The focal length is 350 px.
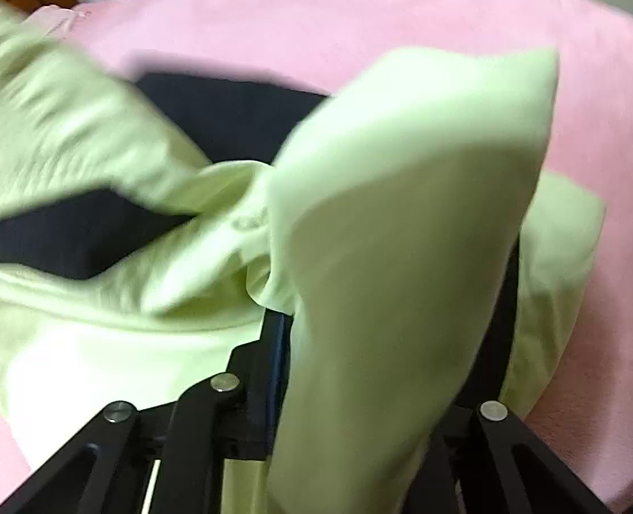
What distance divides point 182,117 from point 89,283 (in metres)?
0.118

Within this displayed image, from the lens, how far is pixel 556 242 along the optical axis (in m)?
0.146

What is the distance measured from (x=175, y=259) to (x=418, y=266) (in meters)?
0.105

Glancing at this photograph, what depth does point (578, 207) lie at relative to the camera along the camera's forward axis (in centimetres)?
14.7

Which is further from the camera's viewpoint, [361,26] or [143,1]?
[143,1]

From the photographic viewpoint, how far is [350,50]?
0.275 m

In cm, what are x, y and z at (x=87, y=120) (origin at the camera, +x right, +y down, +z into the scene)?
(-11.1, -6.5, 13.4)

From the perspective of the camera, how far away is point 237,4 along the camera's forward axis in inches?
15.94

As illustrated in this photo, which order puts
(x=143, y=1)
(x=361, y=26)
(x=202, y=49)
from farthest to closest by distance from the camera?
(x=143, y=1) → (x=202, y=49) → (x=361, y=26)

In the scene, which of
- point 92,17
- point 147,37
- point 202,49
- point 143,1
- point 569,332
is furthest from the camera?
point 92,17

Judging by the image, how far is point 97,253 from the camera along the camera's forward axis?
13.6 centimetres

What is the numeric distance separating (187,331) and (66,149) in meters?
0.105

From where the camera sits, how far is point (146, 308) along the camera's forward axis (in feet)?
0.442

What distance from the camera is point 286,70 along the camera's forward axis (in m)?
0.285

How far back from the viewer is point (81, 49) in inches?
23.30

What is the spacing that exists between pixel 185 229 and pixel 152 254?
1.9cm

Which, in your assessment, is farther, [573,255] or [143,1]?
[143,1]

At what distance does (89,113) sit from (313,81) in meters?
0.189

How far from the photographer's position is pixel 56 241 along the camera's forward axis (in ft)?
0.439

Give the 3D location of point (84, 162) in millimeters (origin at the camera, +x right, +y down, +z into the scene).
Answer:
(-108, -42, 132)

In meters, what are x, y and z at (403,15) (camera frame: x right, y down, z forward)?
(0.093, -0.242, 0.285)

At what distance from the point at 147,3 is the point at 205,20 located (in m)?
0.385

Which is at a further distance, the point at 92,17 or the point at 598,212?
the point at 92,17
